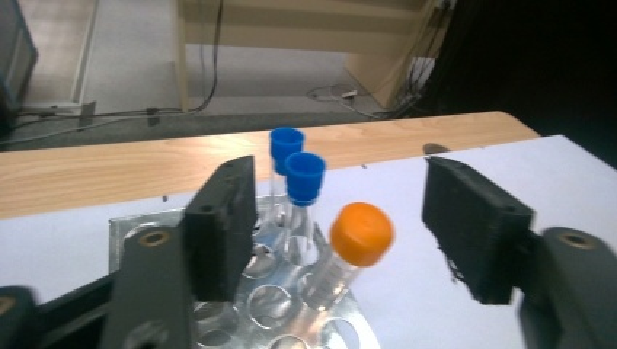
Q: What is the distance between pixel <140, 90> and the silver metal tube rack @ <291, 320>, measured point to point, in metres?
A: 1.730 m
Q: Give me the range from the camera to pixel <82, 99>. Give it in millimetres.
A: 1424 mm
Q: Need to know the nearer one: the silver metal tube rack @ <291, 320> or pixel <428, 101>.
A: the silver metal tube rack @ <291, 320>
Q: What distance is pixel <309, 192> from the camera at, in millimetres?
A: 131 mm
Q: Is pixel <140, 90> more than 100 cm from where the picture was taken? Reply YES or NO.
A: YES
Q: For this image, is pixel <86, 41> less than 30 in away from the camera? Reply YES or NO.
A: NO
